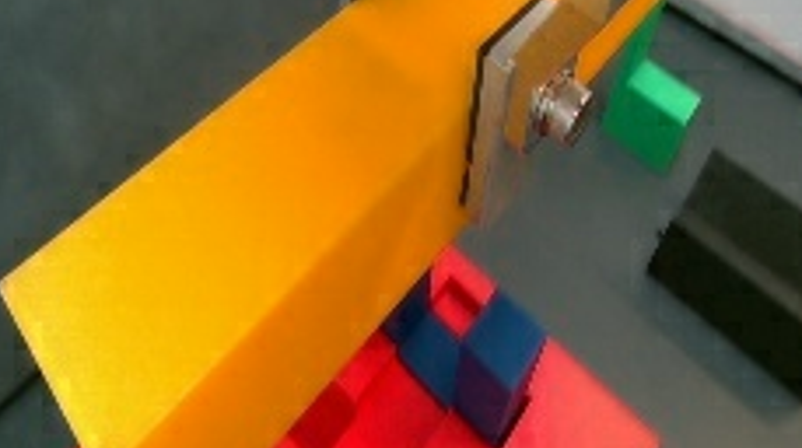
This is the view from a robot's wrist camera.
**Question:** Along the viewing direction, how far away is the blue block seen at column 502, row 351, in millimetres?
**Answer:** 256 mm

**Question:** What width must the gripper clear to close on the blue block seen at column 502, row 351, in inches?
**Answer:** 1.2 in

